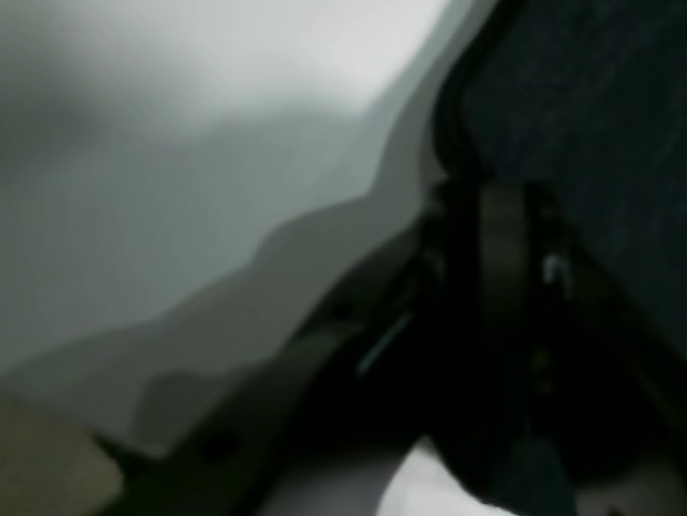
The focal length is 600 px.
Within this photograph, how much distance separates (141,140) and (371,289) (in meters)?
0.05

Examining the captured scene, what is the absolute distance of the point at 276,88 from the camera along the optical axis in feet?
0.38

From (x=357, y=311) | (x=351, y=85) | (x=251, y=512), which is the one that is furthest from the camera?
(x=351, y=85)

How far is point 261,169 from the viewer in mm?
118

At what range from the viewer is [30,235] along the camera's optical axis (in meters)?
0.12

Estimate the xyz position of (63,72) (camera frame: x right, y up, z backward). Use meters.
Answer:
(-0.046, 0.032, -0.114)

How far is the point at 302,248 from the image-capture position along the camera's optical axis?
121mm

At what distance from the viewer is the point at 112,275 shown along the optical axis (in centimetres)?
11.9

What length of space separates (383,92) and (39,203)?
0.207ft

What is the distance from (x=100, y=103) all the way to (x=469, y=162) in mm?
66

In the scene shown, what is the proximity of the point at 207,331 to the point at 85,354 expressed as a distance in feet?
0.07

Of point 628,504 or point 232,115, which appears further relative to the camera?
point 232,115

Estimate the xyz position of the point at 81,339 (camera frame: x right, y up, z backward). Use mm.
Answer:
(-45, -14, -120)

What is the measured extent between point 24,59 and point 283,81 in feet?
0.14

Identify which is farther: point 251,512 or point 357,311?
point 357,311

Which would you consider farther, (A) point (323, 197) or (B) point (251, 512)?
(A) point (323, 197)

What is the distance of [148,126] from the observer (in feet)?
0.38

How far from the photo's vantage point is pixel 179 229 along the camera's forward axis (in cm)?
11.8

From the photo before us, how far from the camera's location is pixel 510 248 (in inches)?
3.75

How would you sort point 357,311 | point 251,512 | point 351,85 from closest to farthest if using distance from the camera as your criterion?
point 251,512, point 357,311, point 351,85

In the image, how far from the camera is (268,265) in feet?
0.40

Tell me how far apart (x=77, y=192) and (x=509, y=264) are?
7.6 cm

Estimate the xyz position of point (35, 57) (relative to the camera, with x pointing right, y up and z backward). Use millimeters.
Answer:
(-50, 34, -113)
